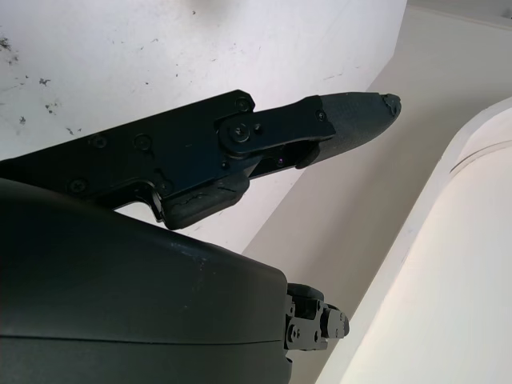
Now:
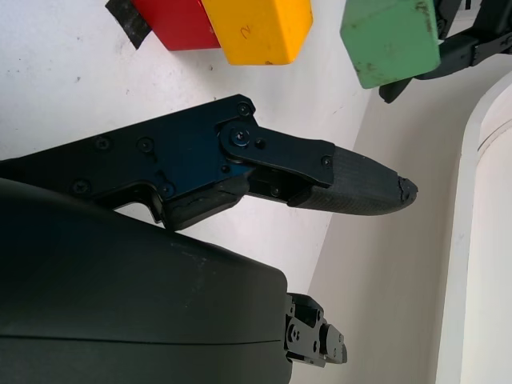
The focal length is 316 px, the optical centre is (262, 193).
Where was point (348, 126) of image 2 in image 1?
hidden
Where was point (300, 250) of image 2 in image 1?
[256, 197]
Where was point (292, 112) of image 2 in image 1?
[280, 59]
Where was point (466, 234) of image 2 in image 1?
[415, 230]
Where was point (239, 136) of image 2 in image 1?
on the gripper
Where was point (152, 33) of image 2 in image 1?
out of view
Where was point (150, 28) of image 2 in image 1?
out of view
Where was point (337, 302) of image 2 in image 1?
[283, 260]
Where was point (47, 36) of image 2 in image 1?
out of view
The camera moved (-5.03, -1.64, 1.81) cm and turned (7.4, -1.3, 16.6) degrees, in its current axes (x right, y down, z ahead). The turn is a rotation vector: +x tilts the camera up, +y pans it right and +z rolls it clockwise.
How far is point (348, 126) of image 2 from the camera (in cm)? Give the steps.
Match in image 1: hidden, so can't triangulate
Depth by eye ≈ 68.7 cm
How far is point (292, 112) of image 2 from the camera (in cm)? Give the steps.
Match in image 1: (280, 59)
Lens distortion: small
Without the rotation = (280, 59) rotated by (-7.4, 1.3, -16.6) degrees = (255, 104)
Shift in x = 255 − 292 = -37 px
Pixels from centre = 255 − 262 = -7 px
Depth = (focal length × move right − pixels from centre × move ahead) ÷ shift = (316 × (-5.03) − (-7) × 1.81) ÷ (-37) = (-1589.48 − (-12.67)) ÷ (-37) = -1576.81 ÷ (-37) = 42.6 cm
